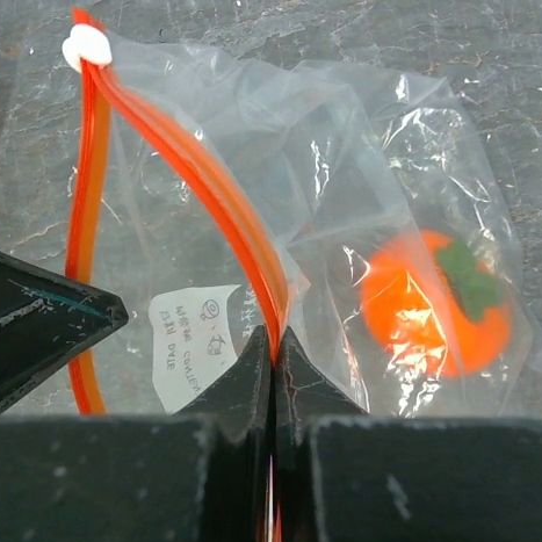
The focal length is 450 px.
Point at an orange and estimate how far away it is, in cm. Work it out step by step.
Location: (410, 302)
Edge pixels: (382, 248), (487, 366)
Size in the image = √((487 - 382)² + (366 - 248)²) = 158 px
True size ≈ 9.7 cm
Depth = focal length × true size / size in the image = 450 × 9.7 / 158 = 27.6 cm
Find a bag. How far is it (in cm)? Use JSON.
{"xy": [319, 197], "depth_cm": 31.6}
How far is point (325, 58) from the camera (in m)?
0.33
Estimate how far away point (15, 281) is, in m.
0.15
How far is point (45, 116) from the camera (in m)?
0.38
